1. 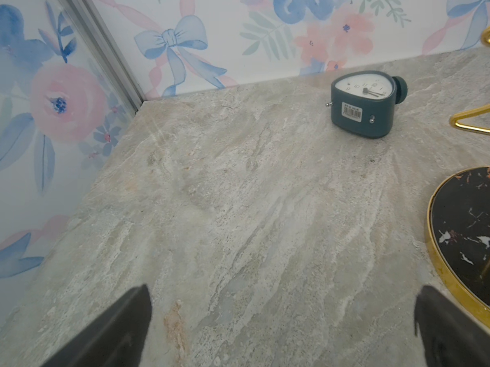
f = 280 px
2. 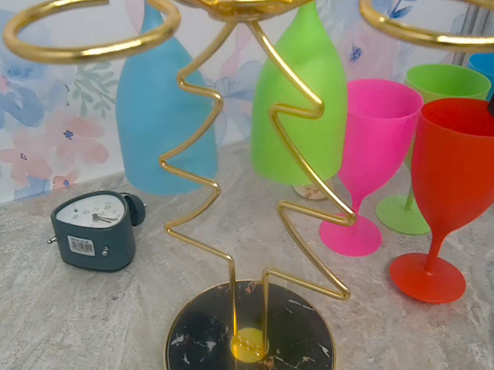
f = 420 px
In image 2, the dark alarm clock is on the left.
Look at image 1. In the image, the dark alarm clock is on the right.
